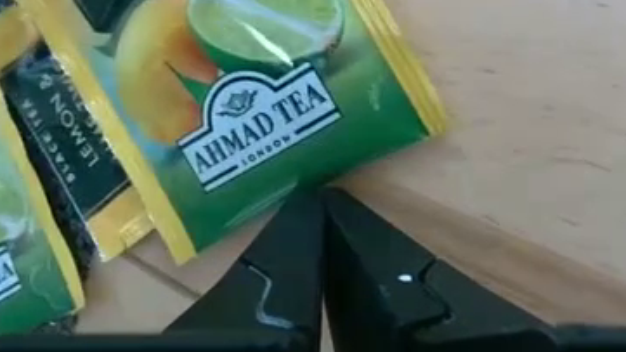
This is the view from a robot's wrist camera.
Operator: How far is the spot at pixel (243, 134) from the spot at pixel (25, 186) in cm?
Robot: 6.7
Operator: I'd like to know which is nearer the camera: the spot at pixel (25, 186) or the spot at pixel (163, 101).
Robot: spot at pixel (163, 101)
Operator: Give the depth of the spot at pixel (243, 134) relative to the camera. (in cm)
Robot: 10.9
